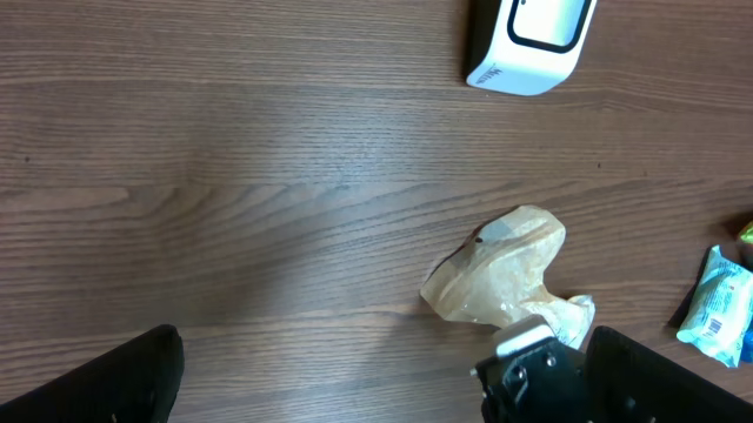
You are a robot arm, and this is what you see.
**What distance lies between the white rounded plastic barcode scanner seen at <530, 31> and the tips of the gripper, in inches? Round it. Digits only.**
13

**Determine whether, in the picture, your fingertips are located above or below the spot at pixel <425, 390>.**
above

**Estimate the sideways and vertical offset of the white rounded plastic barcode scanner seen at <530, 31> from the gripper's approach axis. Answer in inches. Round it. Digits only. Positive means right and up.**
[5, 3]

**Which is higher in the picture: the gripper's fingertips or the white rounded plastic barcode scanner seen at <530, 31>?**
the white rounded plastic barcode scanner seen at <530, 31>

